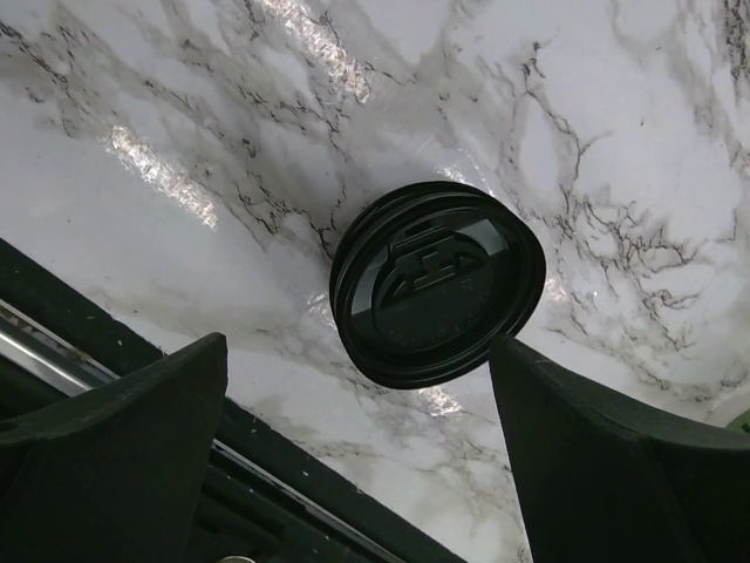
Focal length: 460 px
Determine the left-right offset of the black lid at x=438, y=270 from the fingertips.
3.2 cm right
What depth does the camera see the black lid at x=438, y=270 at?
19.4 cm
